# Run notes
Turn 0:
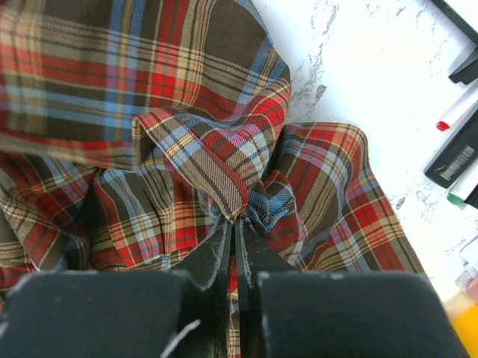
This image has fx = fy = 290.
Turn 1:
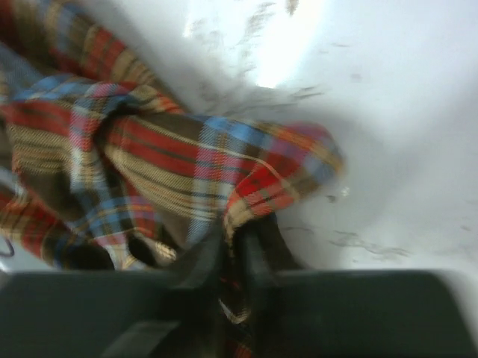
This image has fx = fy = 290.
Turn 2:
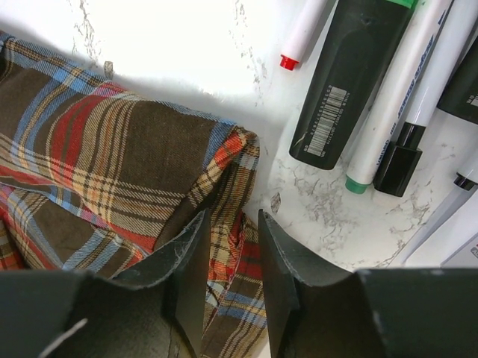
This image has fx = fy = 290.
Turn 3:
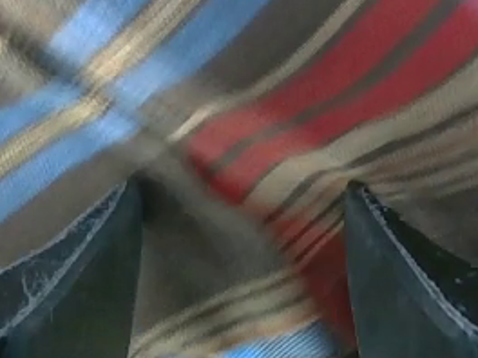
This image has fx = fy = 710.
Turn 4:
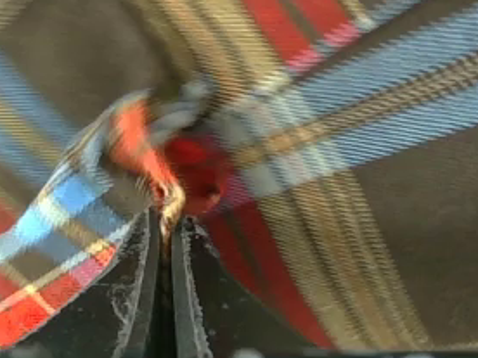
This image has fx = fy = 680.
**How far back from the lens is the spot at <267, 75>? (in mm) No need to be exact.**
139 mm.

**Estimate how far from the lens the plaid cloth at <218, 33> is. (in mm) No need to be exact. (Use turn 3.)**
123 mm.

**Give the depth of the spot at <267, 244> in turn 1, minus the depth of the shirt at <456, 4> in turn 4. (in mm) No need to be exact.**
-24 mm.

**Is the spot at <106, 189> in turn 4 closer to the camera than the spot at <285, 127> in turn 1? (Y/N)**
N.

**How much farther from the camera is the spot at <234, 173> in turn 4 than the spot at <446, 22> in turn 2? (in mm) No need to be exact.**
41 mm.

